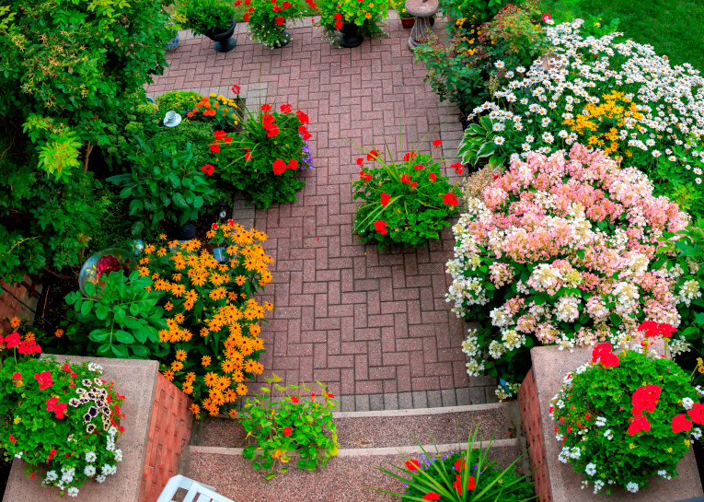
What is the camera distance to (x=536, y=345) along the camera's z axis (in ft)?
14.0

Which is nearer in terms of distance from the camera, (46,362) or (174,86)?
(46,362)

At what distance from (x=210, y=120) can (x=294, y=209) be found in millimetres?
1460

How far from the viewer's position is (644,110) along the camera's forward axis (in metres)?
5.62

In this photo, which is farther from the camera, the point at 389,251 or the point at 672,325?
the point at 389,251

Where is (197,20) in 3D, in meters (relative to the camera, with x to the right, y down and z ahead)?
(-2.06, -3.06, 7.43)

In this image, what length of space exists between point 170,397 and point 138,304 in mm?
736

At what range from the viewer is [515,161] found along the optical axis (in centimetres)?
458

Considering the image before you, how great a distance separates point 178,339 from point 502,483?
8.37ft

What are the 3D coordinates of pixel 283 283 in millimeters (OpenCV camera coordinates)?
(-671, 314, 5570)

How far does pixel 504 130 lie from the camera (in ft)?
18.0

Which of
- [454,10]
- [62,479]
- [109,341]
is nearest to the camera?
[62,479]

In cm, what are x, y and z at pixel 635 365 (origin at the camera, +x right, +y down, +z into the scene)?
(164, 66, 331)

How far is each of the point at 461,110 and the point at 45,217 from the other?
4501mm

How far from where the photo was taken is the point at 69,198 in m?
4.39

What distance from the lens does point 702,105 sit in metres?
5.71

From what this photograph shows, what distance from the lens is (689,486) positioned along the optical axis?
3.43m

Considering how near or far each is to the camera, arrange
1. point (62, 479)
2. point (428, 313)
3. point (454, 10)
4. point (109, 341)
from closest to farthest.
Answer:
point (62, 479) < point (109, 341) < point (428, 313) < point (454, 10)

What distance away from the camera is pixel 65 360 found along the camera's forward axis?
4.03m

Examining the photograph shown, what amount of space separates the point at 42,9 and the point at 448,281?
395 centimetres

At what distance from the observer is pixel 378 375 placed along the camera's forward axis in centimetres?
498

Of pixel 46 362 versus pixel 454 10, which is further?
pixel 454 10

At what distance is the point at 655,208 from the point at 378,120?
11.4 feet
